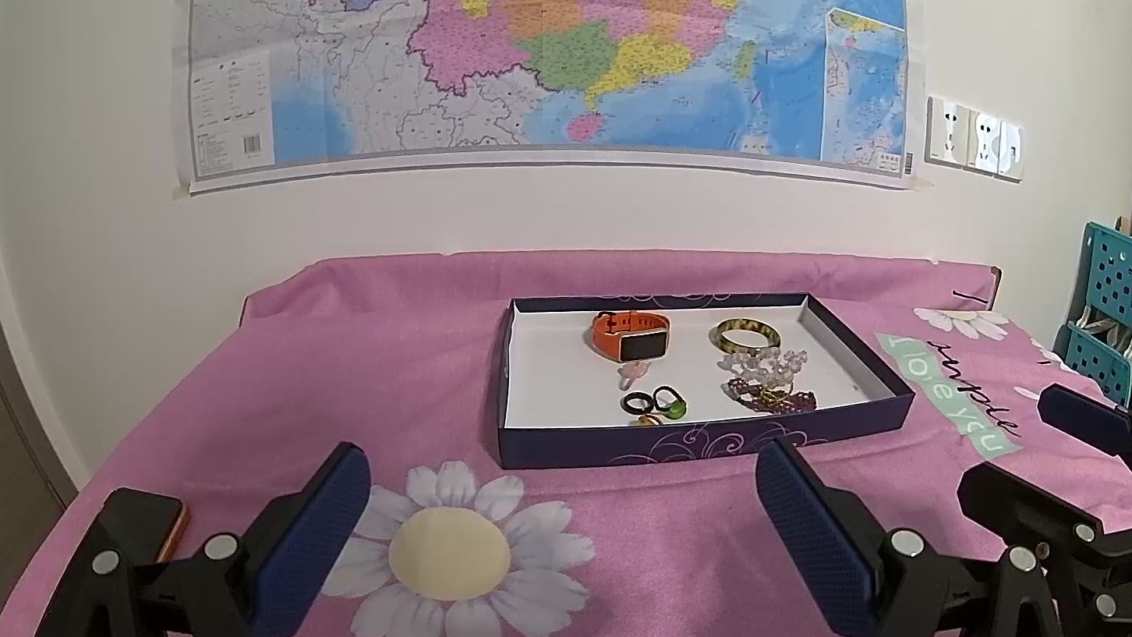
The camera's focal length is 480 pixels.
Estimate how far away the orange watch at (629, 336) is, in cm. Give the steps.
Physical size ≈ 6.2 cm
Opposite edges: (592, 336), (668, 336)
Apparent size = 668 − 592 = 76 px
Depth = focal length × physical size ÷ apparent size = 480 × 6.2 ÷ 76 = 39.2 cm
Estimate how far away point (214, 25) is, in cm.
39.2
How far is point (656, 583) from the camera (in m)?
0.20
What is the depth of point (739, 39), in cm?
43.0
